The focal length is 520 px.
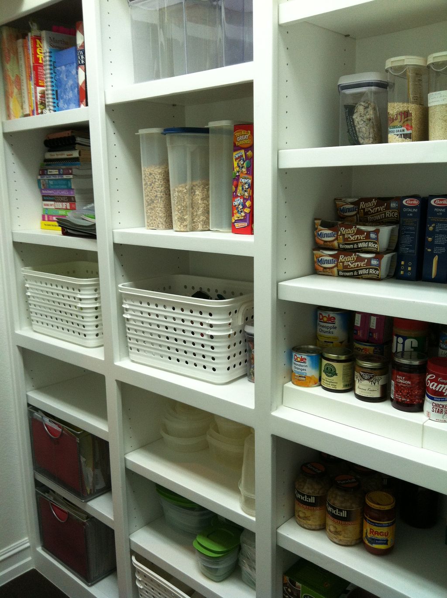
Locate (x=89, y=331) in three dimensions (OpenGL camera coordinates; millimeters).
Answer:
(-456, -112, -1776)

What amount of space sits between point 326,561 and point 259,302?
2.03ft

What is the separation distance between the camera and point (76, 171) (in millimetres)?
1896

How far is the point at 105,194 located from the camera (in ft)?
5.04

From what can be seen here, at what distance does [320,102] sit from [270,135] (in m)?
0.22

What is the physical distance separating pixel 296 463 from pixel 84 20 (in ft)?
4.43

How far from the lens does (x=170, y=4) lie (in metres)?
1.36

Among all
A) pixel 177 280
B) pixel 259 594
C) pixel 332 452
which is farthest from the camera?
pixel 177 280

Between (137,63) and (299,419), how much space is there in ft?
3.52

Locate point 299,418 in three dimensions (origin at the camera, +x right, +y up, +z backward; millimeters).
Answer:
(175, -276, -1201)

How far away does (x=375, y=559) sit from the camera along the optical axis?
1192 millimetres

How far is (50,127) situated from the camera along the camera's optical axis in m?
1.81

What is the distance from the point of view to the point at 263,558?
1.31 metres

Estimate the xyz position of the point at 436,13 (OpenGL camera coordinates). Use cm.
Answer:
(46, 61, -112)

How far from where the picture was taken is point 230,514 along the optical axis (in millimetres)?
1403

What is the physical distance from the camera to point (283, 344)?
1.25 meters

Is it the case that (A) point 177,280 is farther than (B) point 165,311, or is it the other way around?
(A) point 177,280

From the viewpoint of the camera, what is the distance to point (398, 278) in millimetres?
1203

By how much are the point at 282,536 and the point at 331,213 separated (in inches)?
32.5

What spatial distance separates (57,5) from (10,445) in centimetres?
166

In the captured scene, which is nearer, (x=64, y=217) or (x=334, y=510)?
(x=334, y=510)

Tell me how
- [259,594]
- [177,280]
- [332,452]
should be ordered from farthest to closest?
1. [177,280]
2. [259,594]
3. [332,452]

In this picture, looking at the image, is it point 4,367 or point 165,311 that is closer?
point 165,311
